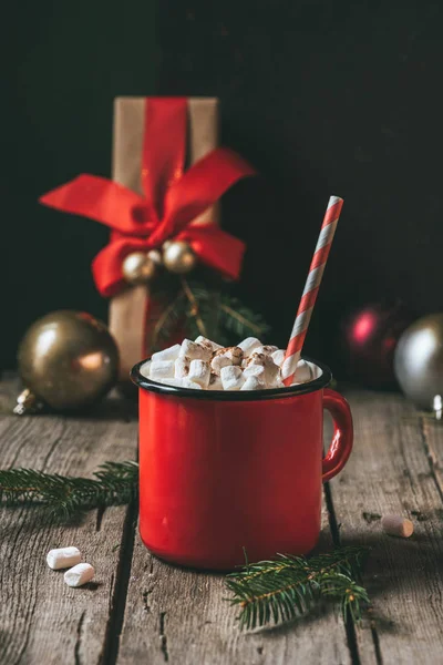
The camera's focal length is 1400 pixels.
Along the camera's viewing axis, the red ribbon bow is 94 cm out.
From where the picture was taken, the red and white striped straw is about 60 cm away.
The breadth of the red enamel mug is about 8 cm.
Measured end to end, the mini marshmallow pile at pixel (x=222, y=367) is approximately 7 cm.
